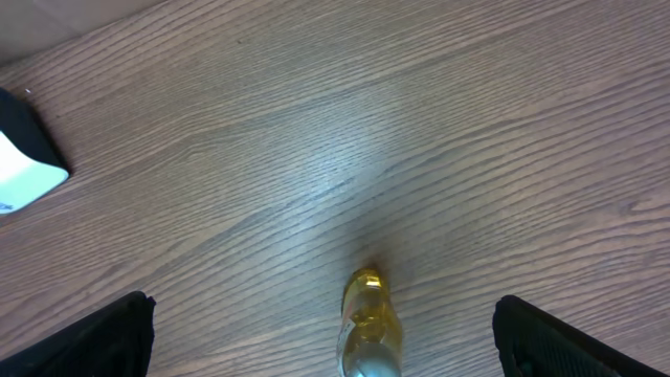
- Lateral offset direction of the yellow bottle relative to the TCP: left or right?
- Right.
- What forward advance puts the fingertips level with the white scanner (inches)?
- 8.8 inches.
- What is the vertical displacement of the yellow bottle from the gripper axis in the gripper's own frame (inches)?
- Down by 3.6 inches.
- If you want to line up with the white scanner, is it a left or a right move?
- Left.
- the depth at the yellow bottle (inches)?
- 8.2 inches.
